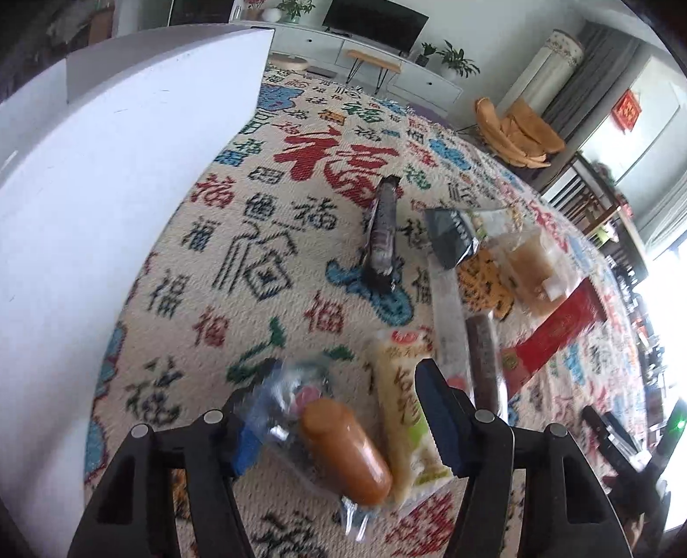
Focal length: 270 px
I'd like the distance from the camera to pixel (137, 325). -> Roughly 105 mm.
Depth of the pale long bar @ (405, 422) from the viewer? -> Close to 105 mm.
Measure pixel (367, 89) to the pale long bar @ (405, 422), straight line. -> Close to 2527 mm.
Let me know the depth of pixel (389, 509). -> About 96 mm from the camera.
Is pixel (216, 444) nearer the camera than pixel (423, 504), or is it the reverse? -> Pixel (216, 444), by the look of it.
